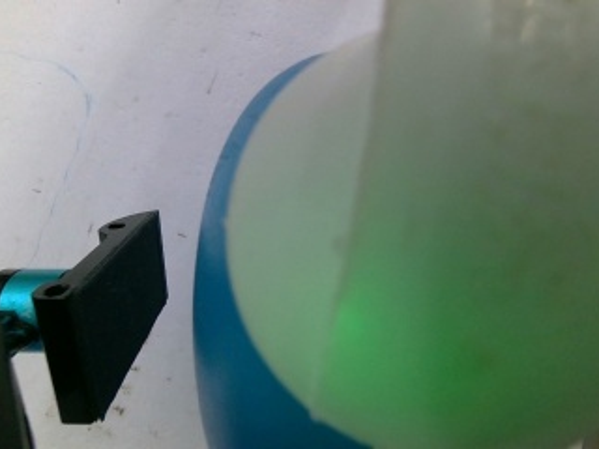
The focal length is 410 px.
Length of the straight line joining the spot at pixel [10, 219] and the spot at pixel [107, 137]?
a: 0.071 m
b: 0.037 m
a
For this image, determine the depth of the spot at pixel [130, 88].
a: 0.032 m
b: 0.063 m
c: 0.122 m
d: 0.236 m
d
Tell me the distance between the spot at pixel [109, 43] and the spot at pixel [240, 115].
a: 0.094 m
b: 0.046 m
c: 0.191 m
a
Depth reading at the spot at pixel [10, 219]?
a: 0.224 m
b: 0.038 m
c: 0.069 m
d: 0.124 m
a
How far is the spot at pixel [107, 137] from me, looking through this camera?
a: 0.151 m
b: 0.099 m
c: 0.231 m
c
